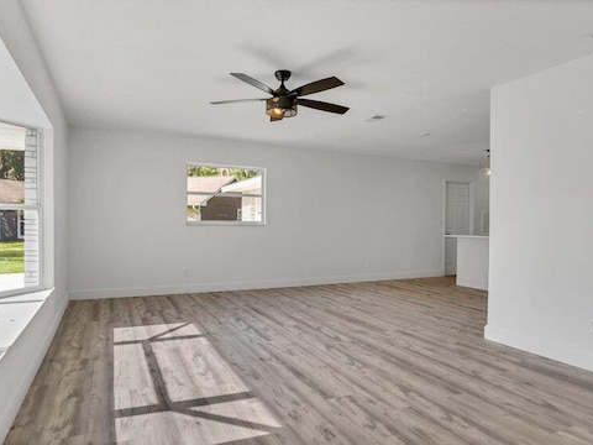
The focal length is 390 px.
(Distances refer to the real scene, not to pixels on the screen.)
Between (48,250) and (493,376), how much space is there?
3946 mm

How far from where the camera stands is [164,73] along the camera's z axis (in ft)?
11.1

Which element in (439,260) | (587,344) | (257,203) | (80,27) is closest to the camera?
(80,27)

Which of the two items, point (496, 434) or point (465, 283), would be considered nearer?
point (496, 434)

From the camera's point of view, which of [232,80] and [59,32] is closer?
[59,32]

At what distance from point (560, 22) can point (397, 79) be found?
49.6 inches

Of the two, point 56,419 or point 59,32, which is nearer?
point 56,419

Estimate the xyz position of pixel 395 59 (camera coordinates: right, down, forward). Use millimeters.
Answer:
(788, -1300, 3200)

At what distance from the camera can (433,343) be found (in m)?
3.75

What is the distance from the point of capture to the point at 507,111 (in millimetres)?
3764

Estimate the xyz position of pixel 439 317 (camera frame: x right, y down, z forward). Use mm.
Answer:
(1694, 1130, 4819)

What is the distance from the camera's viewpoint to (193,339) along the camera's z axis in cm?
366

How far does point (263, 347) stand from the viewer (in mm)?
3467

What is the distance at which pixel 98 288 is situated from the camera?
17.7 feet

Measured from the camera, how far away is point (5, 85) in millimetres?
2499

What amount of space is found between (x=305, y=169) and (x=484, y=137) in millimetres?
2833

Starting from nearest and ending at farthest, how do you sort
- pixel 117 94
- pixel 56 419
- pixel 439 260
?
pixel 56 419 → pixel 117 94 → pixel 439 260

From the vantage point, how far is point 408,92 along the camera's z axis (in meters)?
3.99

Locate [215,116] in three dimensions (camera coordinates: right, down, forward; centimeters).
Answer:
(-100, -130, 478)

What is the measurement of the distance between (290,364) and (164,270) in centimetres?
338

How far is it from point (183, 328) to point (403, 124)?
147 inches

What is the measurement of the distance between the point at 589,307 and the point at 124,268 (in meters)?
5.31

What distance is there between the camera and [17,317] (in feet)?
8.33
